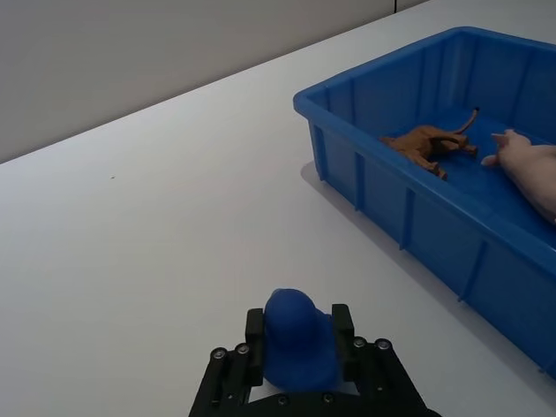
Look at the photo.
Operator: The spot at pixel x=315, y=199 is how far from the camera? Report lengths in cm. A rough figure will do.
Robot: approximately 28 cm
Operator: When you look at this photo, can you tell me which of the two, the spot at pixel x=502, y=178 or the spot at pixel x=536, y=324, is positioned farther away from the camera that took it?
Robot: the spot at pixel x=502, y=178
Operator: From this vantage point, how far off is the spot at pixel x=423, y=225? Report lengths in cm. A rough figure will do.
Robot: approximately 19 cm
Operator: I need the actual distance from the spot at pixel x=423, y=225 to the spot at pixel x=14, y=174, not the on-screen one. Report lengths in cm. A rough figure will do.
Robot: approximately 43 cm
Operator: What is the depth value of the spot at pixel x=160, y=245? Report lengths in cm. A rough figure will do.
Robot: approximately 27 cm
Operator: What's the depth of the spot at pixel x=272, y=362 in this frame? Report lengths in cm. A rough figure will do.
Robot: approximately 17 cm
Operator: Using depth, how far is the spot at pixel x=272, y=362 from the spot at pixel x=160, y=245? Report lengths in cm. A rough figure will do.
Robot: approximately 14 cm
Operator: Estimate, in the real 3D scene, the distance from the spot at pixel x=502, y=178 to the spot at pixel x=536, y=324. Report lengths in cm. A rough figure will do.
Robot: approximately 13 cm
